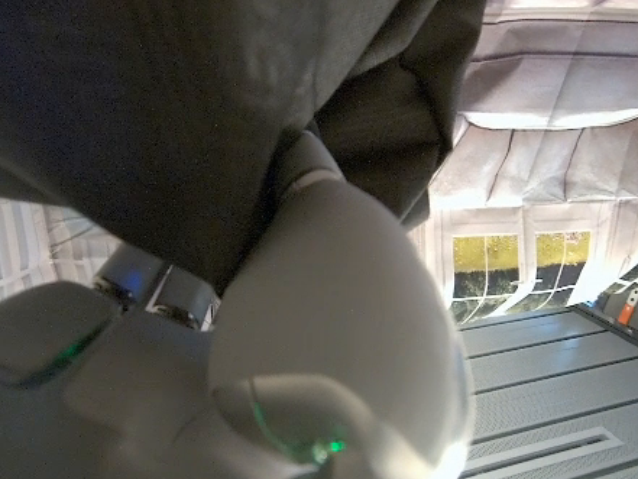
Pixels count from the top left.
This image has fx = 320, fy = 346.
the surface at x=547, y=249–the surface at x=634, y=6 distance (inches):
17
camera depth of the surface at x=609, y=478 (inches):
52
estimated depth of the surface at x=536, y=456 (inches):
53
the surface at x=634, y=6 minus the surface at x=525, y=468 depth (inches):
-25
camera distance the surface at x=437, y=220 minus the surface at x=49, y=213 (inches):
11
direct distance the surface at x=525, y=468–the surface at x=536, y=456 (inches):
3
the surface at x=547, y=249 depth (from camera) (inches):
32
